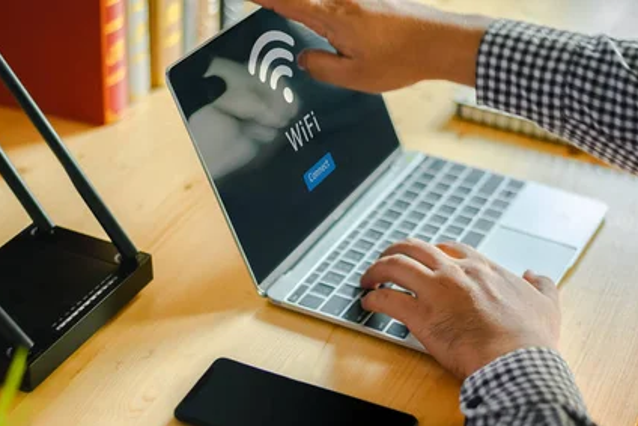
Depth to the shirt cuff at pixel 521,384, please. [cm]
100 centimetres, roughly.
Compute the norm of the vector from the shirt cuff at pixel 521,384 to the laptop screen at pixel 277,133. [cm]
I'd say 30 centimetres.
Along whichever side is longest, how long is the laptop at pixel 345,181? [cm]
About 34 centimetres, I think.
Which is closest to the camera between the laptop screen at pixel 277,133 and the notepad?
the laptop screen
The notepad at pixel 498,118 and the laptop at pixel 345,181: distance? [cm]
My estimate is 21 centimetres.
